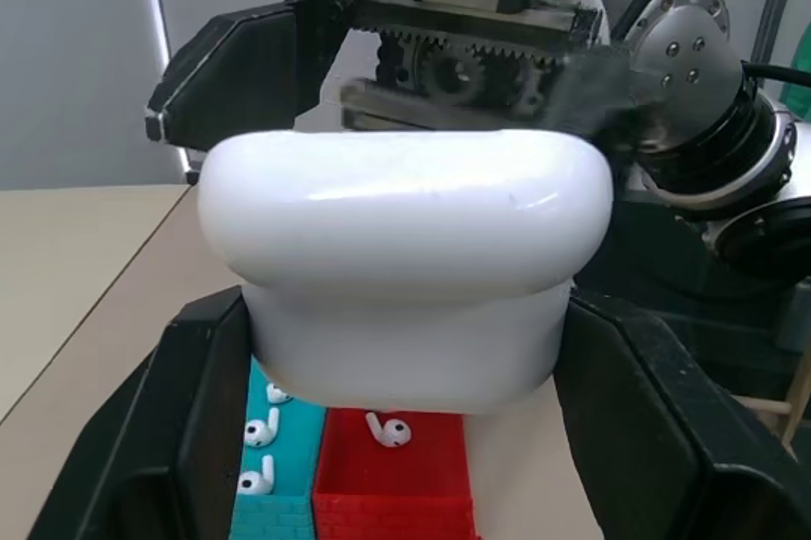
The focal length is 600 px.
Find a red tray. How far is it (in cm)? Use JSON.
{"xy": [382, 498], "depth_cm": 25.1}
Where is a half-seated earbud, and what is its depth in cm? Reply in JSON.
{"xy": [259, 434], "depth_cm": 31.5}
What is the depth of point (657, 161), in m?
0.268
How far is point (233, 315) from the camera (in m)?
0.089
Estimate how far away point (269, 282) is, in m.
0.080
